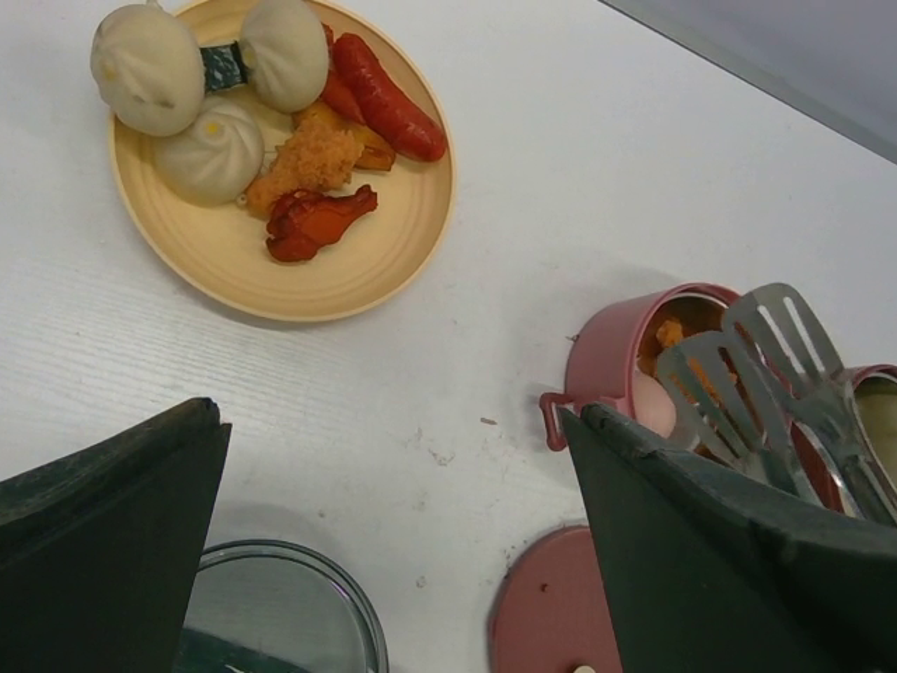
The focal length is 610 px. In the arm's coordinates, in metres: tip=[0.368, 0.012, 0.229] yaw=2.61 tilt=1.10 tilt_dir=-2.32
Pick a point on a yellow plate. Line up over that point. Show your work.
Yellow plate: pixel (209, 239)
Going straight down, the gripper lands at: (264, 431)
Offset right in the image ≈ -0.038 m
Offset up in the image ≈ 0.108 m
Image right, in the arm's axes = (cos(yaw), sin(yaw)) = (cos(2.61), sin(2.61)) = (-0.862, 0.507)
Image up, in the arm's axes = (-sin(yaw), cos(yaw)) = (-0.507, -0.862)
Move = offset right × image right + offset up × image up = -0.038 × (-0.862, 0.507) + 0.108 × (-0.507, -0.862) = (-0.022, -0.112) m
Goal = tip + move = (0.368, 0.012) + (-0.022, -0.112) = (0.346, -0.100) m
Length of the move = √((-0.022)² + (-0.112)²) = 0.114 m
Lined up to begin with (within 0.02 m)? 0.114 ≥ 0.02, so no
